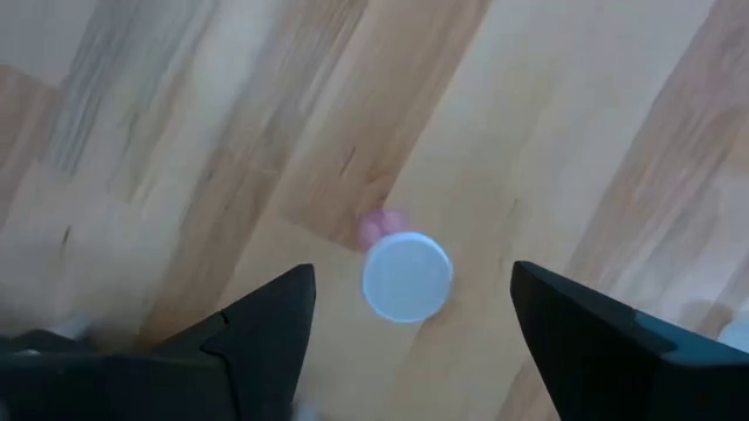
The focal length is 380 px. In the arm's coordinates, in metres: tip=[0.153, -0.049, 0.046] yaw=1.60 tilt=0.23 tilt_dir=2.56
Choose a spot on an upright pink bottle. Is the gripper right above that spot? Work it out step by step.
Upright pink bottle: pixel (405, 275)
Spot straight below the gripper: (413, 280)
Gap right in the picture ≈ -0.003 m
Gap up in the picture ≈ 0.002 m
Picture right, in the arm's axes = (cos(yaw), sin(yaw)) = (cos(1.60), sin(1.60)) = (-0.029, 1.000)
Picture up, in the arm's axes = (-sin(yaw), cos(yaw)) = (-1.000, -0.029)
Move = gap right × picture right + gap up × picture up = -0.003 × (-0.029, 1.000) + 0.002 × (-1.000, -0.029) = (-0.002, -0.003) m
Target = tip + move = (0.153, -0.049) + (-0.002, -0.003) = (0.151, -0.052) m
Length of the move = √((-0.002)² + (-0.003)²) = 0.004 m
Lined up (within 0.02 m)? 0.004 < 0.02, so yes
